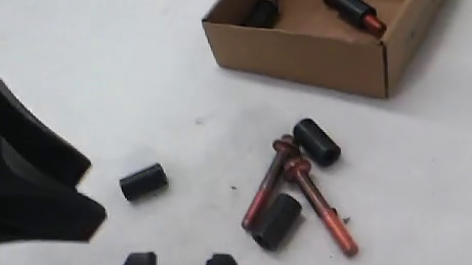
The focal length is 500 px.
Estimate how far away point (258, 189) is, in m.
0.350
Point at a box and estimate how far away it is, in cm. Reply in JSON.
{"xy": [326, 46], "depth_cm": 36.1}
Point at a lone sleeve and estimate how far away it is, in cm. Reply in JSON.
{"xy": [260, 11], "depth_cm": 45.1}
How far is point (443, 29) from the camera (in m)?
0.393
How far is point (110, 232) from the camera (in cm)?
38.5
